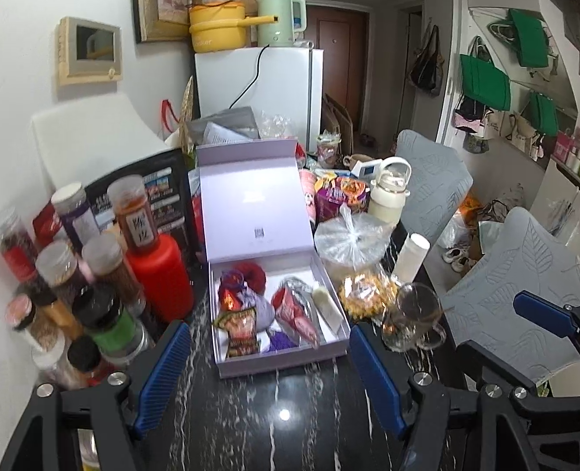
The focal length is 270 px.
Q: Does the point at (59,240) appear closer to the camera than the point at (364,60) in this picture? Write 1 for yes and 0 for no.
A: 1
Q: Range to the point at (112,164)?
A: 481 millimeters.
Q: Give the 3D distance separating the point at (364,60) and the point at (59,240).
A: 3987 millimeters.
Q: Is the point at (135,198) in excess of 160 millimeters from the lens? Write 1 for yes and 0 for no.
A: 1
Q: The point at (337,390) and the point at (333,26): how much farther off is the second one?
A: 2465 millimeters.
Q: What's the depth of the point at (235,296) in this frame?
A: 465 millimeters.
